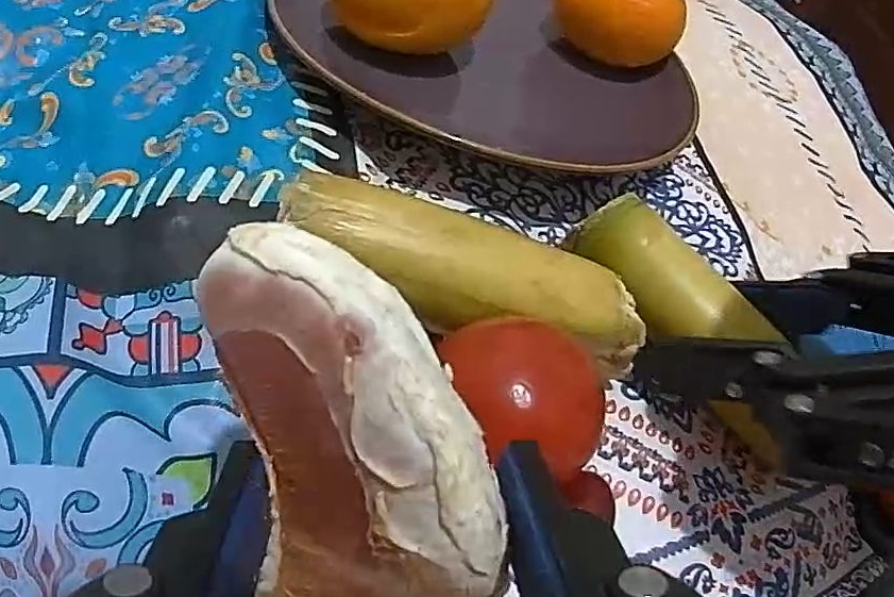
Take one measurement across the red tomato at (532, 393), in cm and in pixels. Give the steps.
Real size ≈ 4.5 cm
Endpoints: (494, 318), (574, 476)
Apparent size = sqrt((574 - 494)^2 + (476 - 318)^2) = 177 px
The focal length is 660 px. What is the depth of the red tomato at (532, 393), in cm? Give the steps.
Distance from the camera = focal length * real size / apparent size = 660 * 4.5 / 177 = 16.8 cm
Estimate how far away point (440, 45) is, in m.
0.244
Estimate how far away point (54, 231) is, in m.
0.185
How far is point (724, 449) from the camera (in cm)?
19.1
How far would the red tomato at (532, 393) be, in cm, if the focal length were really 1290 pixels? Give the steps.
Distance from the camera = focal length * real size / apparent size = 1290 * 4.5 / 177 = 32.8 cm
